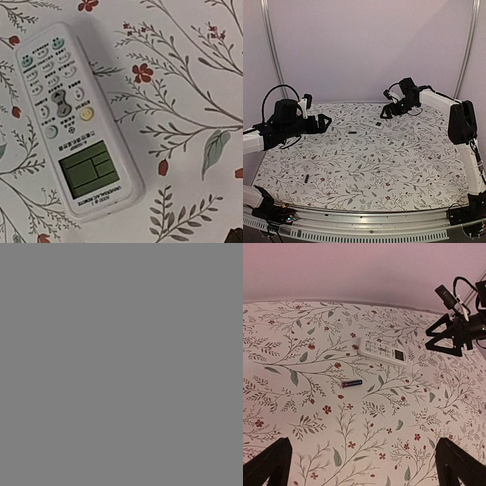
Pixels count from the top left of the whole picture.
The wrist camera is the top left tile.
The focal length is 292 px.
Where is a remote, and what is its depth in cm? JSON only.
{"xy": [75, 121], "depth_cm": 17.6}
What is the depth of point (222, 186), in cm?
16.2
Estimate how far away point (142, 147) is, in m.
0.182
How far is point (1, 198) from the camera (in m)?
0.201
